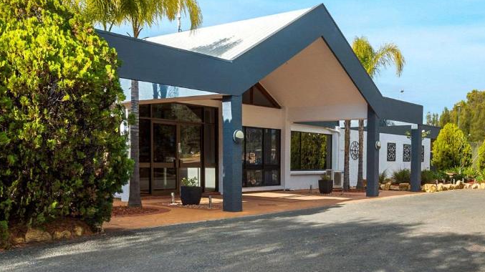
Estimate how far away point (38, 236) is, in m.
9.023
